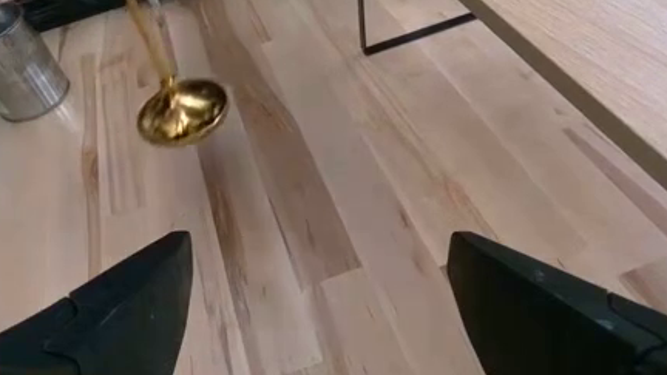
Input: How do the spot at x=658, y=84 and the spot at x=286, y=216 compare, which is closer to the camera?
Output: The spot at x=658, y=84 is closest.
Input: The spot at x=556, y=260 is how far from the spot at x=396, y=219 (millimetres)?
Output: About 103 millimetres, straight-line.
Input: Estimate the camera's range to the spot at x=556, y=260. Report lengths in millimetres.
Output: Close to 330 millimetres.
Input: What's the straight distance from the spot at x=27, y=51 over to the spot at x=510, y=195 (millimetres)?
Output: I get 447 millimetres.
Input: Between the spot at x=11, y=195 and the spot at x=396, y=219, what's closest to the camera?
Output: It's the spot at x=396, y=219.
